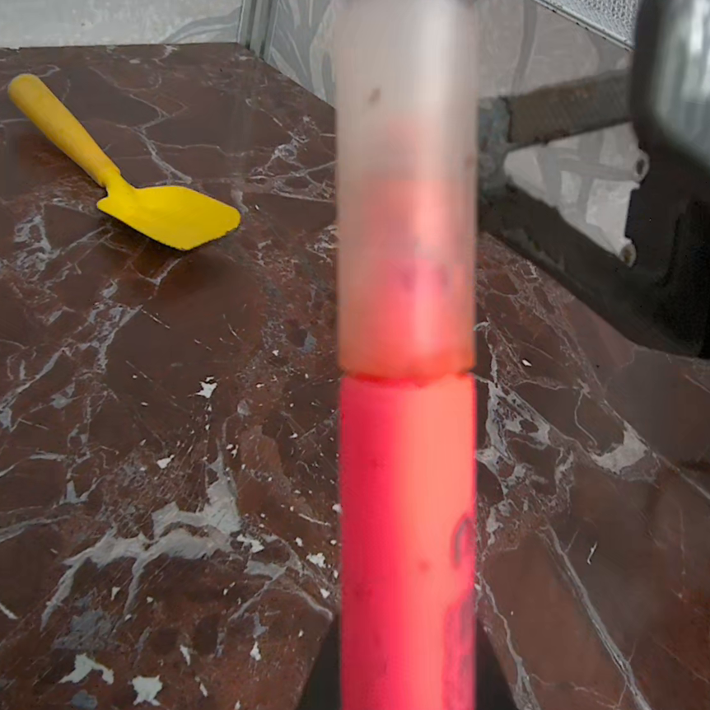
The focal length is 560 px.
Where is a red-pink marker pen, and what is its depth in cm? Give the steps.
Position in the image: (433, 673)
Opposite edges: (341, 407), (473, 405)
Apparent size = √((473 − 341)² + (407 − 405)²) = 132 px
Real size ≈ 1.4 cm
Distance from the camera = focal length × real size ÷ apparent size = 560 × 1.4 ÷ 132 = 5.9 cm
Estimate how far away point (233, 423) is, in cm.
30.2
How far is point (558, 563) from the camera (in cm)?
31.3
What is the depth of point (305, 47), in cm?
75.2
